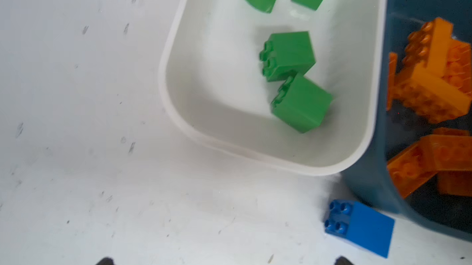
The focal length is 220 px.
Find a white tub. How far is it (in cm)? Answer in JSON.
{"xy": [217, 95], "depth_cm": 22.6}
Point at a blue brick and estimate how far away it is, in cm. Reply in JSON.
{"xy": [353, 222], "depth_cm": 18.7}
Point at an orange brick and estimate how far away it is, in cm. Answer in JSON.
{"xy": [408, 171], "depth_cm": 22.4}
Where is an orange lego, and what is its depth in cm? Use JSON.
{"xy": [426, 50], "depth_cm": 23.3}
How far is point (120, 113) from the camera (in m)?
0.21
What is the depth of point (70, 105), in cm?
21.0
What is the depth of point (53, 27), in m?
0.22
